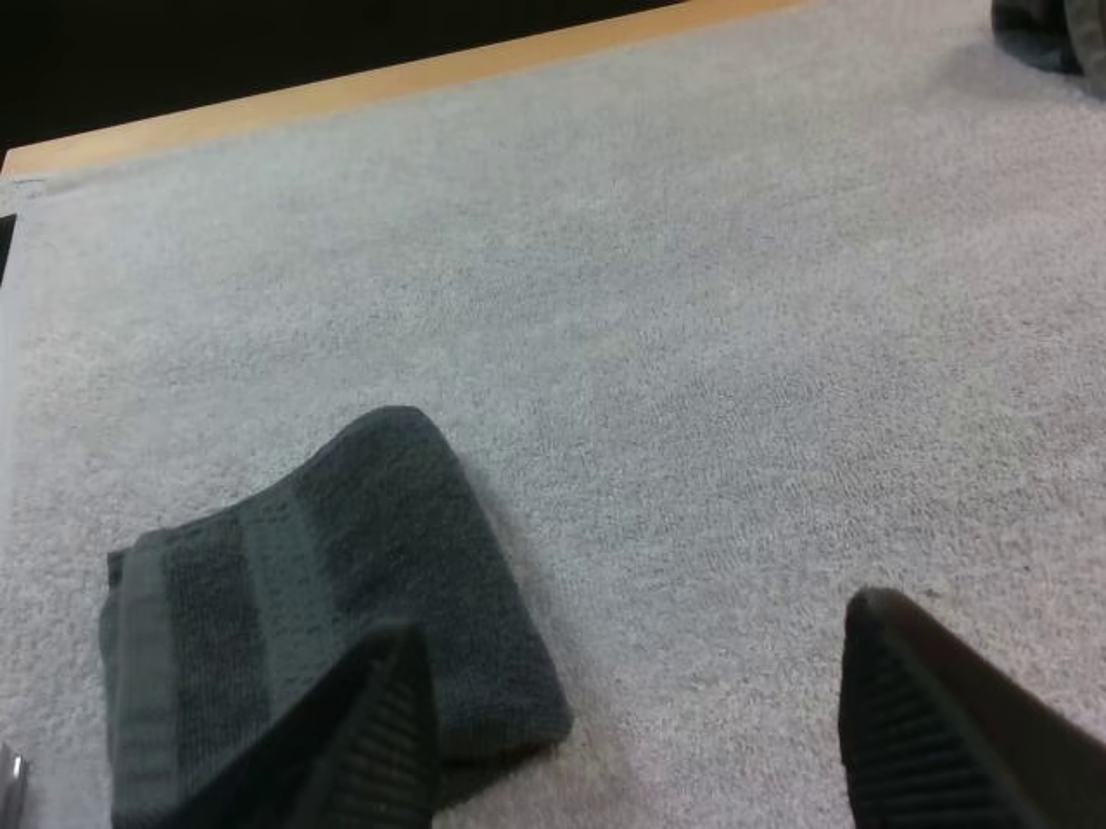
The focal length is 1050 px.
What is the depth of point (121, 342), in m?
0.484
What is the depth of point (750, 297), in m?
0.435
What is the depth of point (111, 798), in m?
0.316
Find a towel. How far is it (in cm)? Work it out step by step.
Pixel: (232, 608)
Endpoints: (108, 747), (506, 564)
Apparent size = sqrt((506 - 108)**2 + (747 - 564)**2) = 438 px
Real size ~ 13.2 cm
Depth = focal length * real size / apparent size = 1050 * 13.2 / 438 = 31.6 cm
